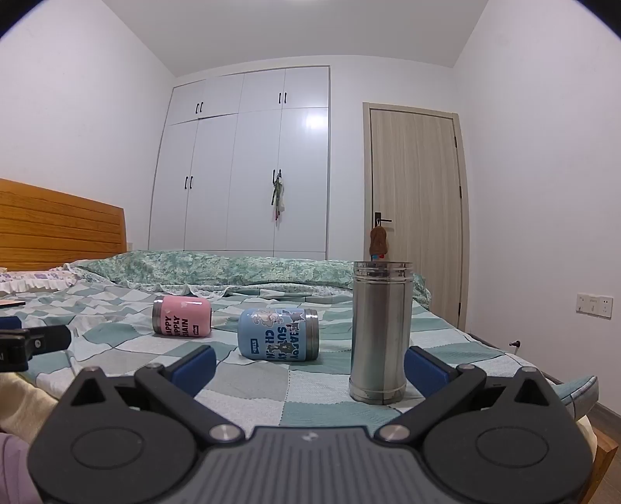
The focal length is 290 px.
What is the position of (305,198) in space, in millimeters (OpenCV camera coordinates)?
(-42, -679, 2331)

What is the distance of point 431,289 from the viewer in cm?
226.2

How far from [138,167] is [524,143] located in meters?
3.09

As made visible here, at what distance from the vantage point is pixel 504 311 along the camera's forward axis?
1660 mm

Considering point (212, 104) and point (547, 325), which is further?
point (212, 104)

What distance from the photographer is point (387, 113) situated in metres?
2.23

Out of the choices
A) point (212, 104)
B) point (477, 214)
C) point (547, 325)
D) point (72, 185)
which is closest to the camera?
point (547, 325)

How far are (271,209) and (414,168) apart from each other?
128.0cm

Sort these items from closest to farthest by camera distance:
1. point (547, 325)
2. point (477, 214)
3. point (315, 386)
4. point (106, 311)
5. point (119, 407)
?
1. point (119, 407)
2. point (315, 386)
3. point (106, 311)
4. point (547, 325)
5. point (477, 214)

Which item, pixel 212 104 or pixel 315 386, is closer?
pixel 315 386

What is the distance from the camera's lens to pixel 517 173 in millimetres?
1436

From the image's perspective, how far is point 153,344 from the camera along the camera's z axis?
442 mm

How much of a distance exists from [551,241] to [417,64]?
223.8 cm

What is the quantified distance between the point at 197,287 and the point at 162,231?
5.613 feet

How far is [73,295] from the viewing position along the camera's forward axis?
0.85m

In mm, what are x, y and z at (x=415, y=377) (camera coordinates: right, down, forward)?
(45, 42, 113)

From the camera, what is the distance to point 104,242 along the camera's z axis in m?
1.78

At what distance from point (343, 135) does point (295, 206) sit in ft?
2.49

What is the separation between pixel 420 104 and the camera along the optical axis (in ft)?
7.20

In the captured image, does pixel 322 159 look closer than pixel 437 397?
No

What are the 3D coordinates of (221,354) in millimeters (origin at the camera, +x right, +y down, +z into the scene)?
(-137, 114, 420)

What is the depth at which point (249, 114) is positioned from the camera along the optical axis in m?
2.35

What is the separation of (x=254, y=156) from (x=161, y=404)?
2597 mm
